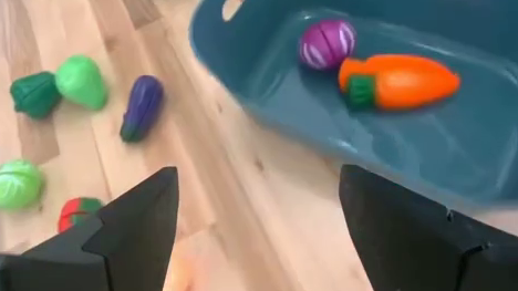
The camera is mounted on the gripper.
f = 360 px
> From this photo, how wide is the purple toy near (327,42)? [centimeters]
5.0 centimeters
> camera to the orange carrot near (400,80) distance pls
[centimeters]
30.8 centimeters
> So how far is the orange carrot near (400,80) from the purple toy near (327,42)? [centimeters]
7.2 centimeters
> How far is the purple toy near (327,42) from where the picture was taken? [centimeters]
33.4 centimeters
